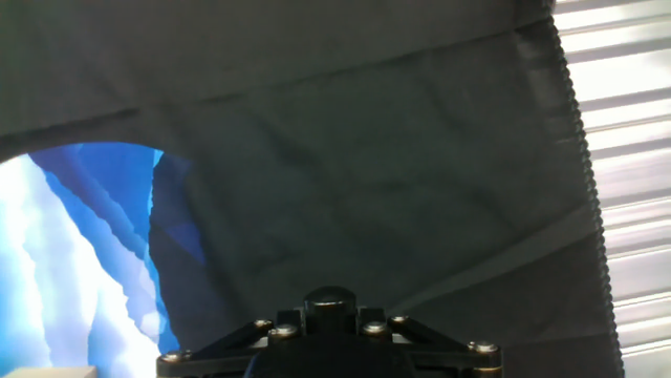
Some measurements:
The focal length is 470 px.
### Please verify whether the lens is less than 50 centimeters from the spot at pixel (x=34, y=354).
yes

### Determine the distance from the spot at pixel (x=159, y=165) to the spot at pixel (x=620, y=166). I need it in cm.
Best guess: 35.9 centimeters.

### Find out if the spot at pixel (x=620, y=166) is farther than 20 centimeters from the camera
yes

### Calculate the distance from the spot at pixel (x=34, y=354) to the spot at pixel (x=485, y=200). I need it in cm.
My estimate is 36.4 centimeters.

### how far away is the spot at pixel (x=507, y=81) from the camera in this shot
I need it in cm.
The depth is 36.8 centimeters.

